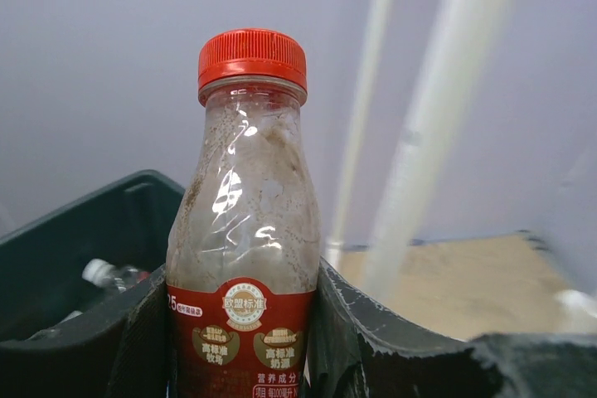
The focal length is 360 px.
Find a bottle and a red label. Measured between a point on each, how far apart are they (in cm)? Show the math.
Bottle: at (243, 252), depth ≈ 9.7 cm
Red label: at (240, 323), depth ≈ 9.5 cm
Offset in the image plane ≈ 1.9 cm
Depth offset = 9.7 − 9.5 = 0.2 cm
Straight-line distance = √(offset in the image plane² + depth offset²) = √(1.9² + 0.2²) = 1.9 cm
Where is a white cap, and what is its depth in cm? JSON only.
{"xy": [99, 269], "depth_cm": 46.3}
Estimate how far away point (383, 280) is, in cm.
26.0
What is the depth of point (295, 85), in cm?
11.8
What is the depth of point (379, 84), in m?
0.607
